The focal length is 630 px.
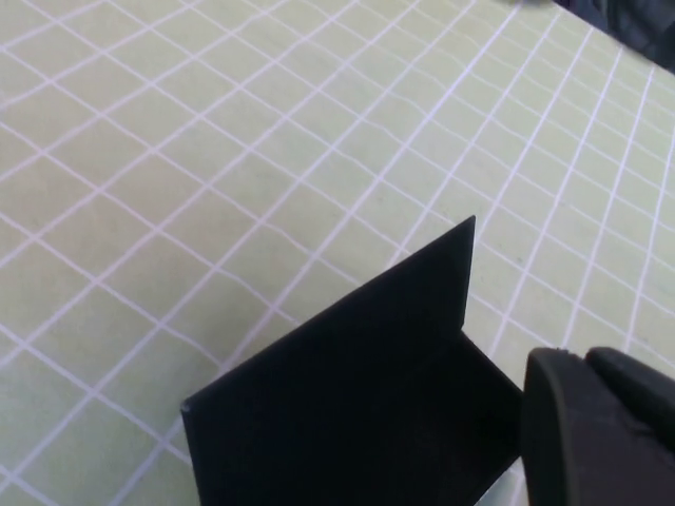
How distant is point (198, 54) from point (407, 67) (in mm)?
176

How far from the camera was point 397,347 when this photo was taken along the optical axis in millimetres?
298

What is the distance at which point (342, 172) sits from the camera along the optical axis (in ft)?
1.425

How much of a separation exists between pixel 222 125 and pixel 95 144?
3.27 inches

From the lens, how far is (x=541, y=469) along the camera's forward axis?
10.3cm

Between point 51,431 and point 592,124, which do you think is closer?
point 51,431

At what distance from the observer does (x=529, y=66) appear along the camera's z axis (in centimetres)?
59.9

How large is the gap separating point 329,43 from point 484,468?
0.362 metres

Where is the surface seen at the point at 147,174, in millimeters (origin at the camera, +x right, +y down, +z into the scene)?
(-112, -52, 383)

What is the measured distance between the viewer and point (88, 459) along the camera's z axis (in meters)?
0.272

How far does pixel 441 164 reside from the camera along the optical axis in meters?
0.472

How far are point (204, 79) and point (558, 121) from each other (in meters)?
0.303

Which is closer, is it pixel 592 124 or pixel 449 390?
pixel 449 390

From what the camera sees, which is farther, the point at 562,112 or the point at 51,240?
the point at 562,112

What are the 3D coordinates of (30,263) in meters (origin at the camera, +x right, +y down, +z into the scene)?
(-0.153, 0.001, 0.324)

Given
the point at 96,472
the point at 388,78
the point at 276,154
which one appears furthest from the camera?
the point at 388,78

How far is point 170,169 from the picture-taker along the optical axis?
1.283 feet

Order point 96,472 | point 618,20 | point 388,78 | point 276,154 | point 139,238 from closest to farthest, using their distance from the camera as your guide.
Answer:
point 96,472 < point 139,238 < point 276,154 < point 388,78 < point 618,20

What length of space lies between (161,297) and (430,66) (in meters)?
0.336

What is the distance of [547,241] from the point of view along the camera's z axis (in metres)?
0.453

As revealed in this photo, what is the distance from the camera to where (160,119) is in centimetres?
41.5

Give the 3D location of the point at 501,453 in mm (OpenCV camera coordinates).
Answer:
(83, 95, 316)
